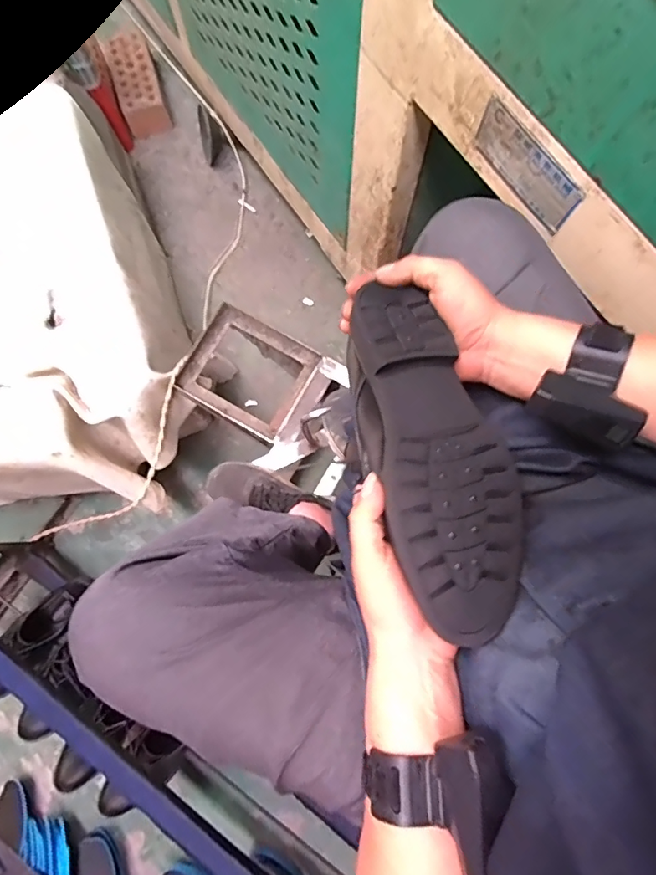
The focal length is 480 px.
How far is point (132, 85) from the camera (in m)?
1.225
